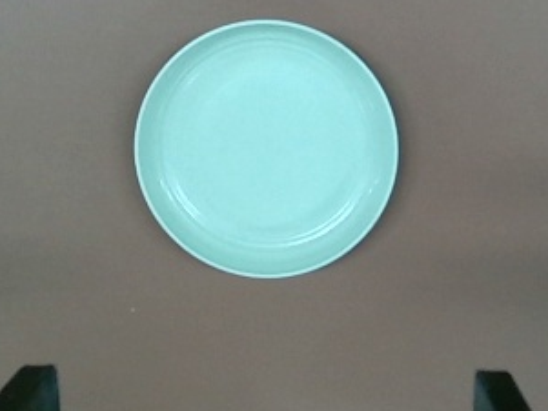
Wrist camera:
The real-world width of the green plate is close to 20.1 centimeters.
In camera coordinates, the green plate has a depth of 55.1 centimeters.
